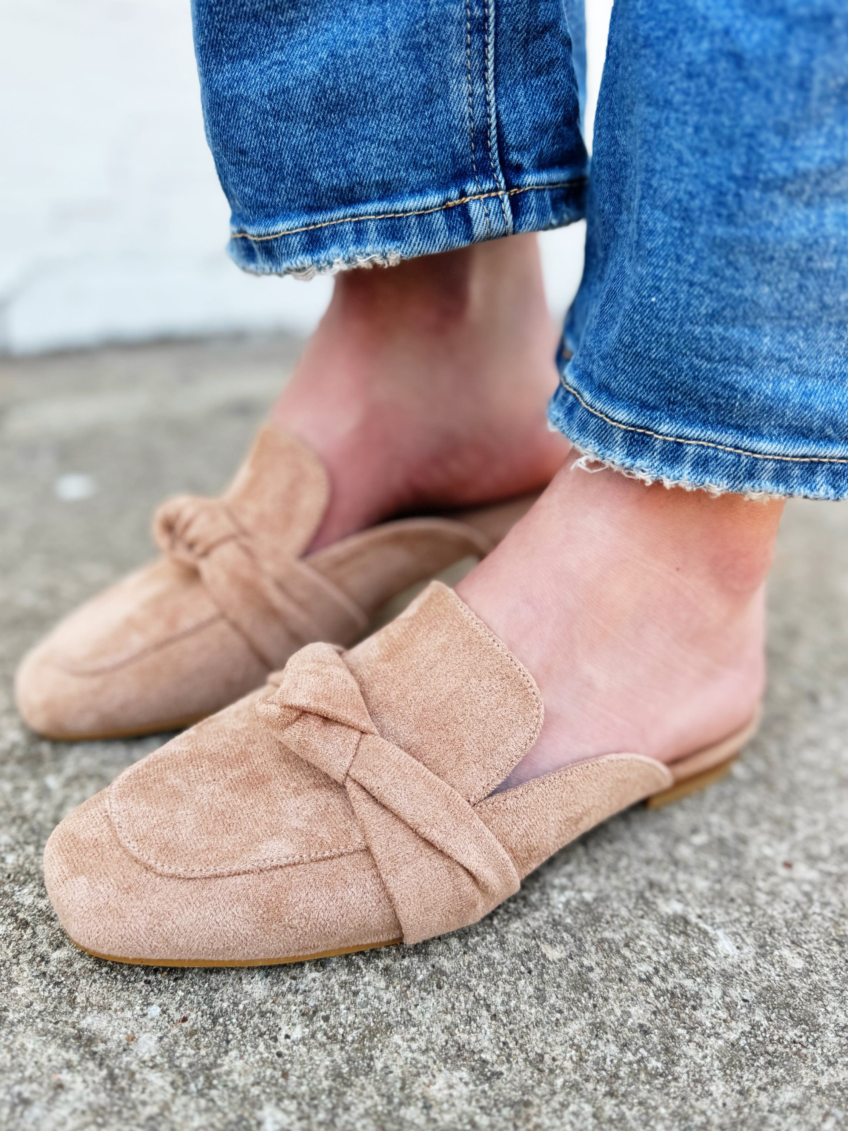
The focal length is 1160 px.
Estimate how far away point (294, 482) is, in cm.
46.5
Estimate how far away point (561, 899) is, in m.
0.388
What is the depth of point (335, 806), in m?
0.357
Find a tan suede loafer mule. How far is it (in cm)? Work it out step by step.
Position in the image: (338, 809)
Endpoints: (50, 893), (751, 724)
Apparent size = √((751 - 50)² + (893 - 724)²) = 721 px
Real size ≈ 22.0 cm
Distance from the camera = focal length × real size / apparent size = 1160 × 22.0 / 721 = 35.4 cm
